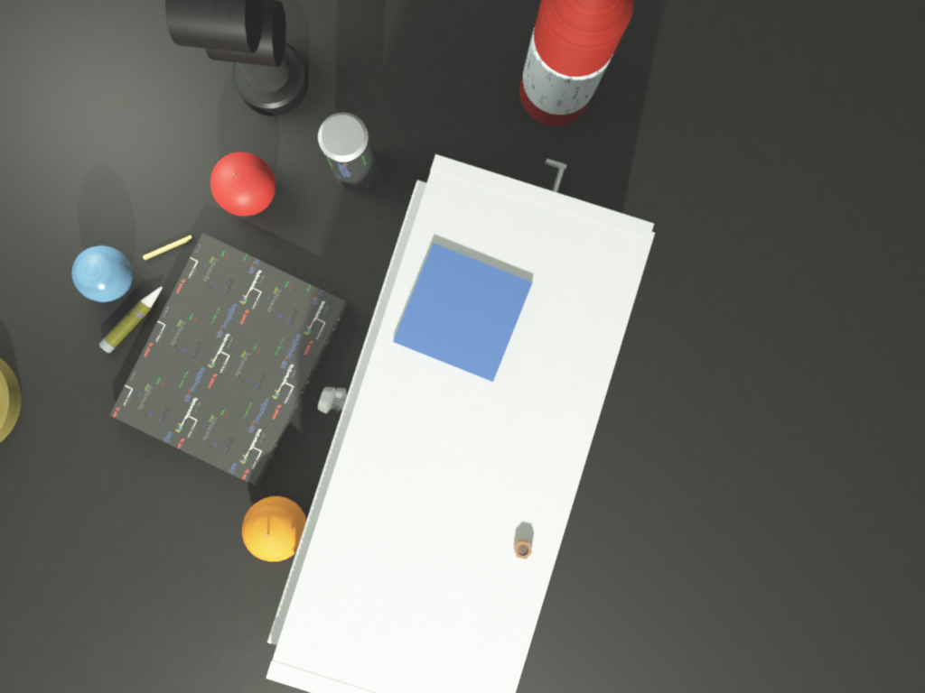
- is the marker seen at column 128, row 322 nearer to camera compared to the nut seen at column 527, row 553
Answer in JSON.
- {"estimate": false}
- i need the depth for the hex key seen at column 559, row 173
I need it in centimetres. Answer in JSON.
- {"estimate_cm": 100.4}
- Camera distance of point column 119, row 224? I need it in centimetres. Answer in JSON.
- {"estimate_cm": 99.4}
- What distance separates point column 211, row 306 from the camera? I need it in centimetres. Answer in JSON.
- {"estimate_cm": 96.9}
